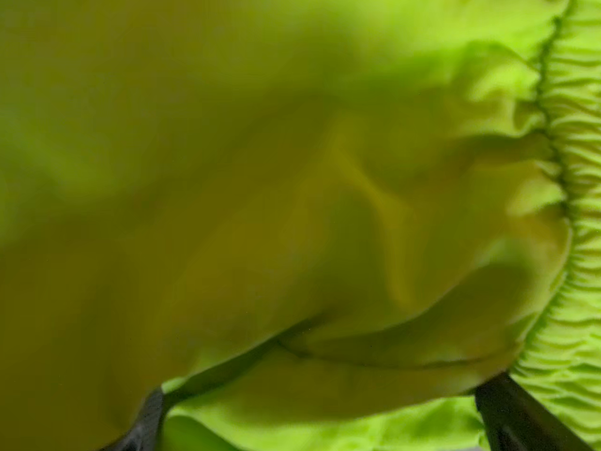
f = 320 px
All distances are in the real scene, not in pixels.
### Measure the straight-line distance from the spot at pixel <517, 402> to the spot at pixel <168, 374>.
0.09 m

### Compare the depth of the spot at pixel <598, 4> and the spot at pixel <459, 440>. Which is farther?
The spot at pixel <459, 440>

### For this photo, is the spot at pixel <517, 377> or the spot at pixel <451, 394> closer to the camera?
The spot at pixel <451, 394>

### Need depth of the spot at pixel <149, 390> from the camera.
0.09 m

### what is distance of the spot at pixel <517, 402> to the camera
0.08 m

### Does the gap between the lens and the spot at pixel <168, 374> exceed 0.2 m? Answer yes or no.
No

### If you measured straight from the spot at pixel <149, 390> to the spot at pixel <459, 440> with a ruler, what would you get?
0.10 m

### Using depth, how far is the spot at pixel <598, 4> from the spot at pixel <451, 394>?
0.11 m

